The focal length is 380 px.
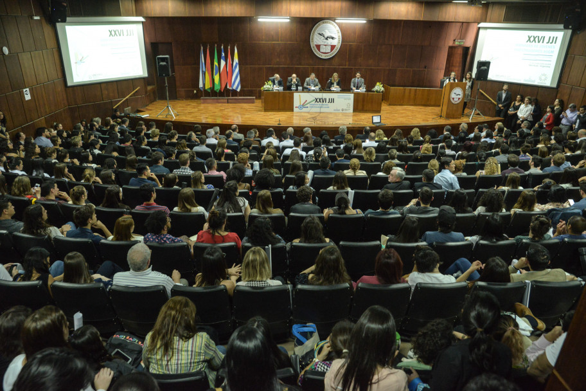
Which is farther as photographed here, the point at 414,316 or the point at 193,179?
the point at 193,179

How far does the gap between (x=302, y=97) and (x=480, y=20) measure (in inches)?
270

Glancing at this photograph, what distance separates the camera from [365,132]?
337 inches

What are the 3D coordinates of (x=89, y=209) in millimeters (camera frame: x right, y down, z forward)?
(-2000, 142, 3781)

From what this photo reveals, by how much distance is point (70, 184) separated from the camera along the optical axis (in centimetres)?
520

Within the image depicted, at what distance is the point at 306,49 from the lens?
1448 centimetres

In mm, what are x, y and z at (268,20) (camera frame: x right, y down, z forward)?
(-878, -6355, 14008)

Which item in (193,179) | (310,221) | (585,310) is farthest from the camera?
(193,179)

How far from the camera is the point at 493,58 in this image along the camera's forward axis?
12500 millimetres

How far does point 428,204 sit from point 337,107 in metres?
7.71

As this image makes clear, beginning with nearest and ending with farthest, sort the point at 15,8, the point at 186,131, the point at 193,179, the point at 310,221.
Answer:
1. the point at 310,221
2. the point at 193,179
3. the point at 15,8
4. the point at 186,131

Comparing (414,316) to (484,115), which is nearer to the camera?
(414,316)

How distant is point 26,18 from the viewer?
872 centimetres

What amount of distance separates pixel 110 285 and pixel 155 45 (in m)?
13.1

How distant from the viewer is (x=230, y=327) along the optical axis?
3.11m

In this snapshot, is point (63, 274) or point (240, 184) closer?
point (63, 274)

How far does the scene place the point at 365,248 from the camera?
3623 mm

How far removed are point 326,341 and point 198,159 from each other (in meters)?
5.06

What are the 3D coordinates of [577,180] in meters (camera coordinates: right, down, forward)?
(4.19, -0.22, 5.65)

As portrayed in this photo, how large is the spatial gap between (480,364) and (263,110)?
37.5 ft

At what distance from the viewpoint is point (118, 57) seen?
1170 cm

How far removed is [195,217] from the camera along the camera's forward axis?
4305mm

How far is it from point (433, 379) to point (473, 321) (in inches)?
16.2
